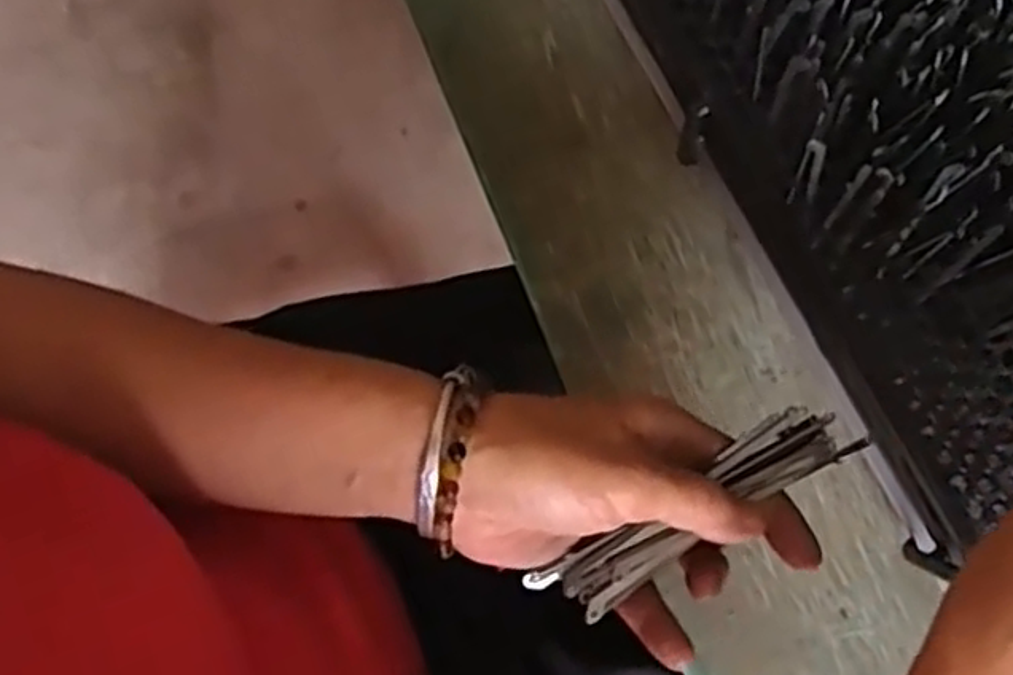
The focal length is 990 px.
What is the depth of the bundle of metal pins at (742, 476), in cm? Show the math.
Endpoints: (563, 595), (836, 418)
True size ≈ 12.0 cm
Size in pixels = √((836 − 563)² + (595 − 418)²) = 325 px
Distance from the camera = focal length × true size / size in pixels = 990 × 12.0 / 325 = 36.6 cm
